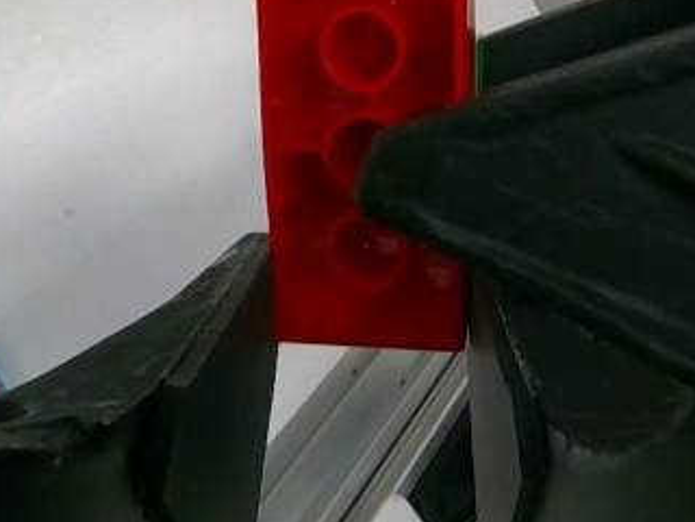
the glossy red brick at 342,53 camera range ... 0.126 meters
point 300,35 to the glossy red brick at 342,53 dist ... 0.007 meters
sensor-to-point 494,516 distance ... 0.092 meters
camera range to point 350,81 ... 0.124 meters
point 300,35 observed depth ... 0.127 meters
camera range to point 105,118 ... 0.371 meters
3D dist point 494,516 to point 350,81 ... 0.064 meters
